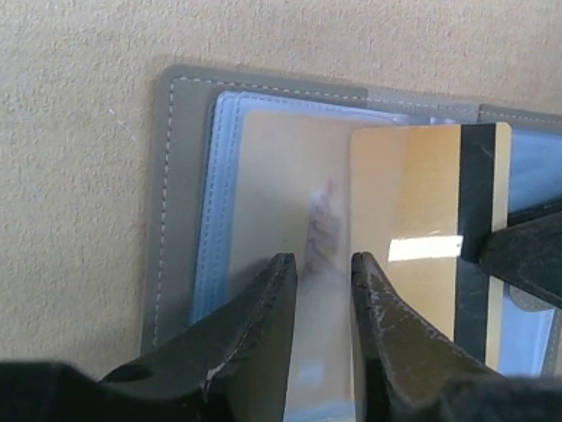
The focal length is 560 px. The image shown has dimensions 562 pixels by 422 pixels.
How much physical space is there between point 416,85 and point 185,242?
0.274 feet

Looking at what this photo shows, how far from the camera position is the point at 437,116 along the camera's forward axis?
6.89 inches

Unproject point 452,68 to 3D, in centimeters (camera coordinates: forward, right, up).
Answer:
(17.4, 5.6, 4.6)

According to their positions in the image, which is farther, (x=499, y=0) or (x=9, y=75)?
(x=499, y=0)

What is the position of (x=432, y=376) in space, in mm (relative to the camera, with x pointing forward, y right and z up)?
(71, 19, -21)

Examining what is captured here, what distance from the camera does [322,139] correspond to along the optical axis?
155mm

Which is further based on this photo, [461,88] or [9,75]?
[461,88]

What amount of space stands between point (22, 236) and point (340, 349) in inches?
3.63

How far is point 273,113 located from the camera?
0.15 meters

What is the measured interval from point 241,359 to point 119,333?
7.9 cm

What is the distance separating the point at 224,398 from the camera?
6.6cm

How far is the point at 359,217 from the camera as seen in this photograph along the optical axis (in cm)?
16.3

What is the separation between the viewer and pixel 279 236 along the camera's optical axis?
157 mm

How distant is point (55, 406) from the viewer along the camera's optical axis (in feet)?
0.12

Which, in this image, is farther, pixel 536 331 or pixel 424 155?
pixel 536 331

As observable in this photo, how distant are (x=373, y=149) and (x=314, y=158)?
18mm

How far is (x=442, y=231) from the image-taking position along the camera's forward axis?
6.70 inches

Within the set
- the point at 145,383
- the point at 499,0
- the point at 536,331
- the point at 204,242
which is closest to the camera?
the point at 145,383

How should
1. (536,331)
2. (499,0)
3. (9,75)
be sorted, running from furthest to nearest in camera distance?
(536,331)
(499,0)
(9,75)

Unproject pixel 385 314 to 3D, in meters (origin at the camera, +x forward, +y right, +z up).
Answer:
(0.099, 0.018, -0.018)

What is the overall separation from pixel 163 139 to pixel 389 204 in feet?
0.22

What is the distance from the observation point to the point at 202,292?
0.15m

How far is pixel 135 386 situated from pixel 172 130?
8.4 cm
